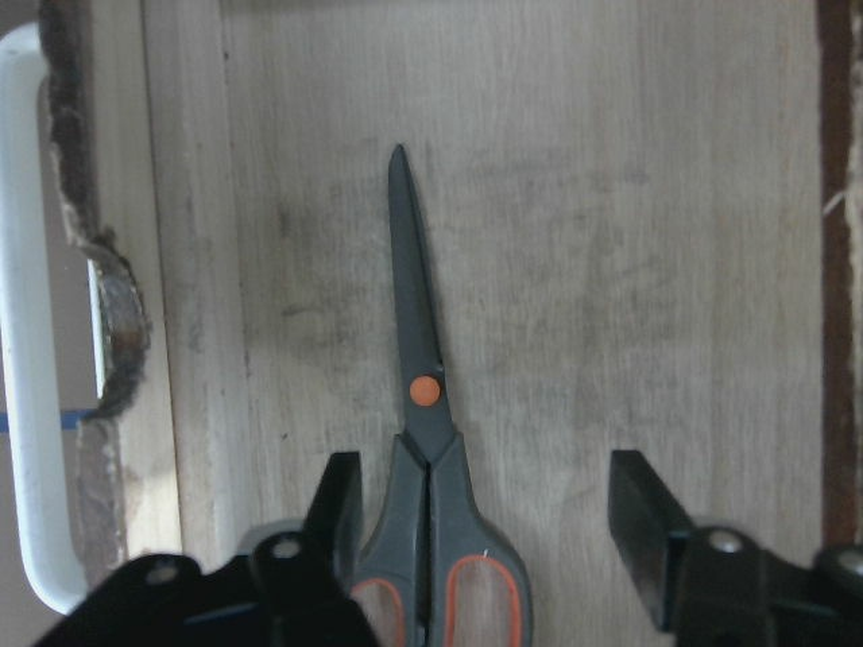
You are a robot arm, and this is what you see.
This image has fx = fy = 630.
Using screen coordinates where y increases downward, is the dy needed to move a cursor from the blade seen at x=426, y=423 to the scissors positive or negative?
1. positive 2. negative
1. positive
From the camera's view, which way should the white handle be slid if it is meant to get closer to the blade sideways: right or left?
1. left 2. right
2. right
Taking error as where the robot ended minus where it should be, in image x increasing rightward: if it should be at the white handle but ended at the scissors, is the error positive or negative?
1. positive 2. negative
1. positive
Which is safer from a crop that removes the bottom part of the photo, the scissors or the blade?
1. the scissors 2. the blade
2. the blade
